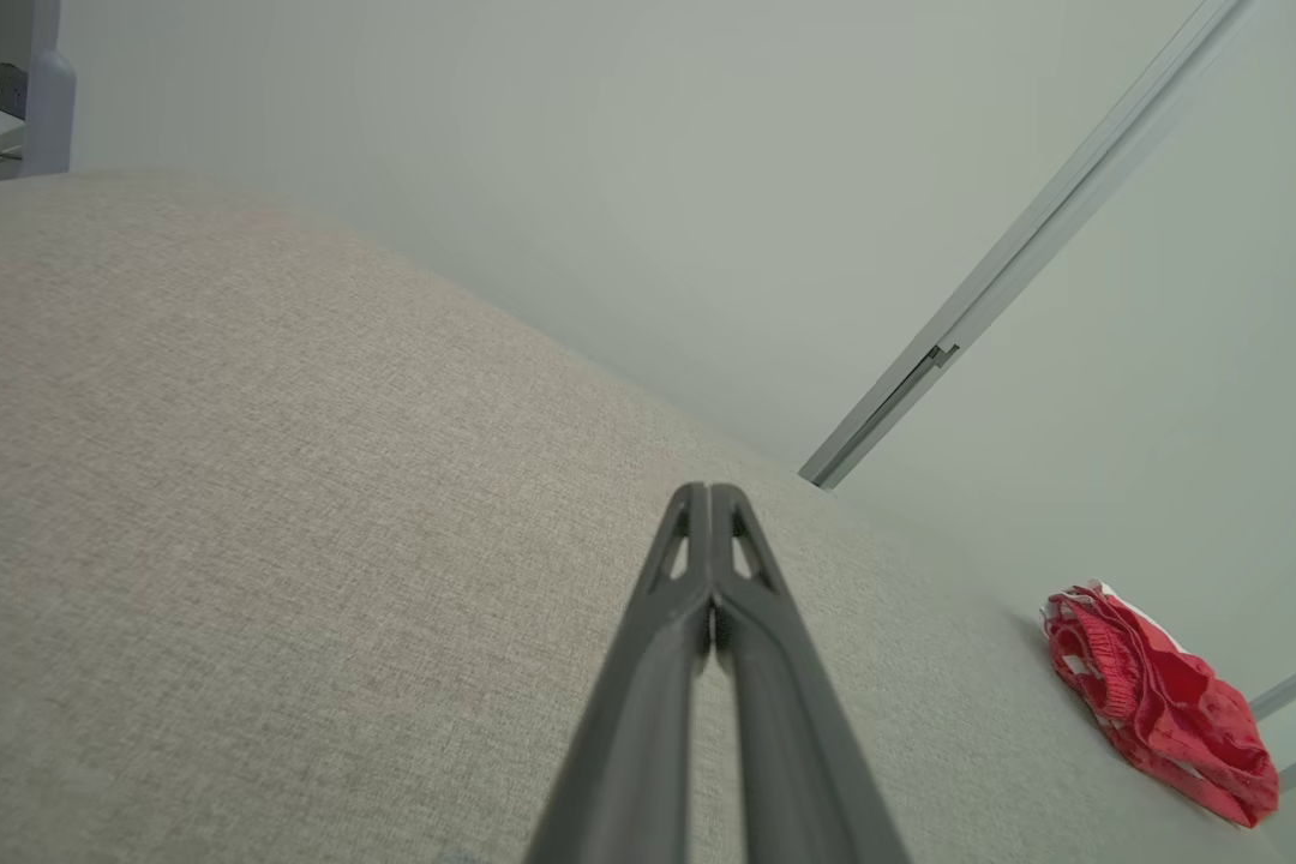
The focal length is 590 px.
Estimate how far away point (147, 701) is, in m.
0.14
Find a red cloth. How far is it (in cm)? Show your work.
Pixel: (1179, 724)
Endpoints: (1120, 752), (1201, 660)
Apparent size = sqrt((1201 - 1120)^2 + (752 - 660)^2) = 123 px
Physical size ≈ 8.8 cm
Distance = focal length * physical size / apparent size = 590 * 8.8 / 123 = 42.2 cm
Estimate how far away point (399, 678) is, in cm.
18.0
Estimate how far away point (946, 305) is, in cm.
70.8
